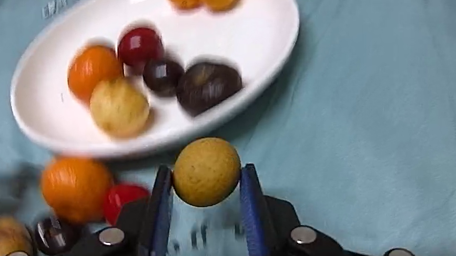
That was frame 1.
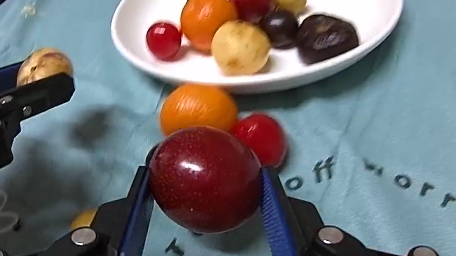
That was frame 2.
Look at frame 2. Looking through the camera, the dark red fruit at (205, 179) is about 0.106 m away.
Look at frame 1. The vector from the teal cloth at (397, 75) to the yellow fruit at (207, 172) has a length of 0.151 m.
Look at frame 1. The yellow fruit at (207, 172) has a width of 0.025 m.
